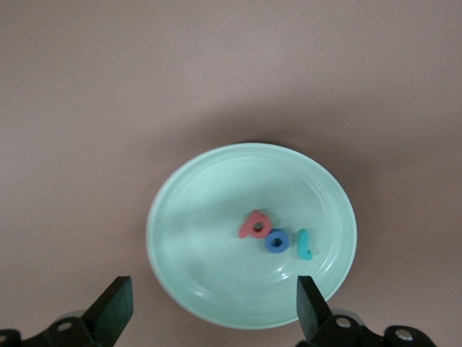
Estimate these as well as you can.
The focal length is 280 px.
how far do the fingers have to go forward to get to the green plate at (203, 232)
12.1 centimetres.

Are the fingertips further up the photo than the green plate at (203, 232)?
No.

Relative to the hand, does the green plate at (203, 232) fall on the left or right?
Left.

